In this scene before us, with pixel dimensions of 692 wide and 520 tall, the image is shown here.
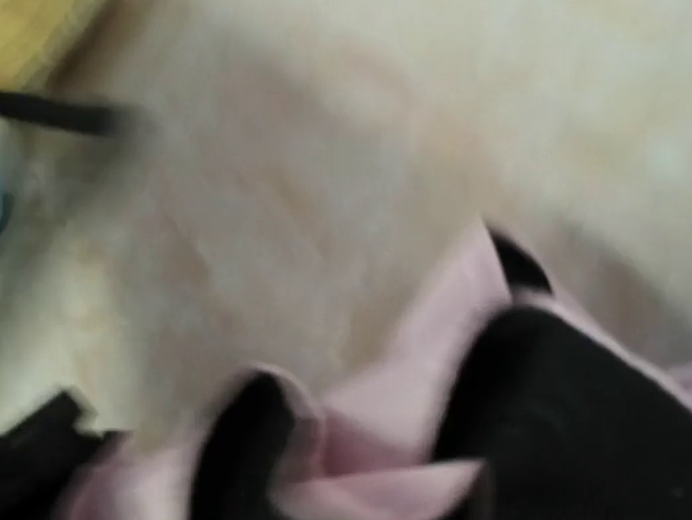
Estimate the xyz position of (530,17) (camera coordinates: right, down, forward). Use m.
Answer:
(0.074, -0.097, 0.258)

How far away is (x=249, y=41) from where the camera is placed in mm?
341

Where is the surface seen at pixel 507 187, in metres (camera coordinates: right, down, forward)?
(0.056, -0.025, 0.232)

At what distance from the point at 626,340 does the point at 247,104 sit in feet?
0.683

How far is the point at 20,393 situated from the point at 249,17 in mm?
228

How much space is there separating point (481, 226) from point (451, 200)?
1.7cm

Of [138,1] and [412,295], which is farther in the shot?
[138,1]

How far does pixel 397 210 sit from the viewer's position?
0.822ft

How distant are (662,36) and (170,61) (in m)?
0.260

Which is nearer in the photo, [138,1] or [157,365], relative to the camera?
[157,365]

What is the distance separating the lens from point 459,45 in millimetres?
270

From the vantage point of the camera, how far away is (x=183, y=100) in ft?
1.140

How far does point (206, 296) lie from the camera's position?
10.99 inches

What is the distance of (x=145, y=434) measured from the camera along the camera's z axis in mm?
263

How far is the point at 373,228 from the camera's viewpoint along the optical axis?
25.2 cm

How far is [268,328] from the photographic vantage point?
0.256 metres
